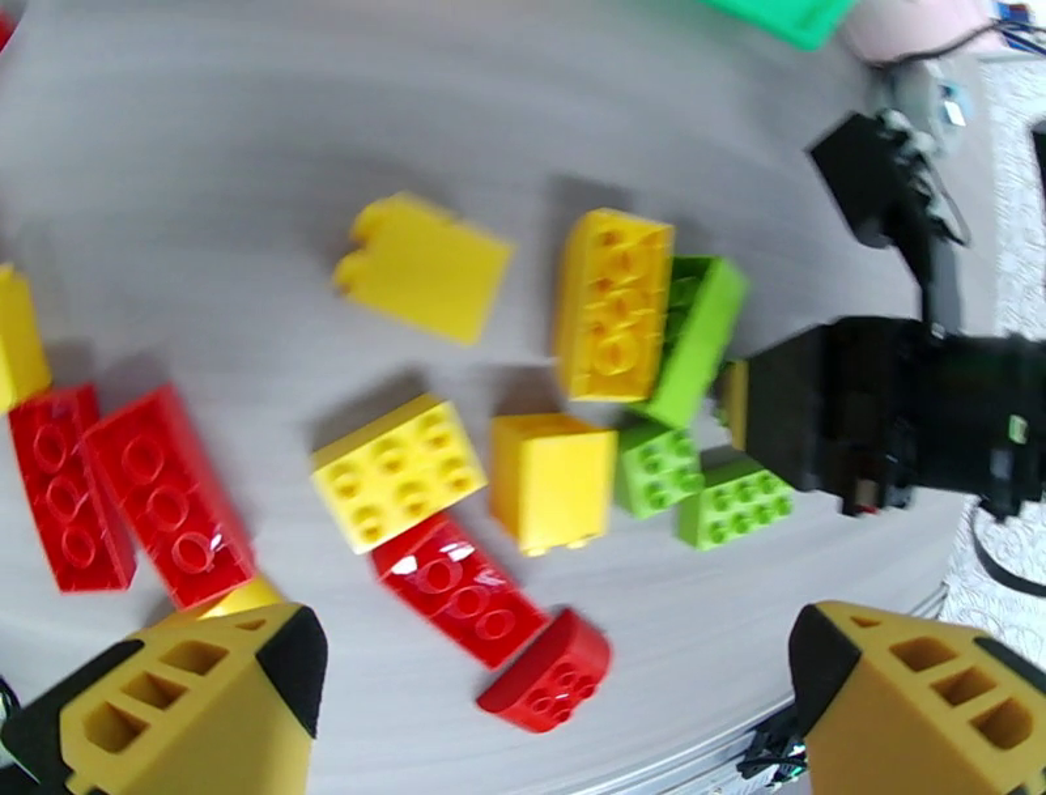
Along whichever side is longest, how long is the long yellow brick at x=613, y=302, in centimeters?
6.6 centimeters.
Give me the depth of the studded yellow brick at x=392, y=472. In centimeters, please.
16.3 centimeters.
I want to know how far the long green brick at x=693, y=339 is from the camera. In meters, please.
0.196 meters.
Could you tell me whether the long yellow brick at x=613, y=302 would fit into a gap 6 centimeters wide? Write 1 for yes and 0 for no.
1
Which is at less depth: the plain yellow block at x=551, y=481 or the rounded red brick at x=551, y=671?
The plain yellow block.
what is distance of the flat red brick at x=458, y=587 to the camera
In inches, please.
7.1 inches.
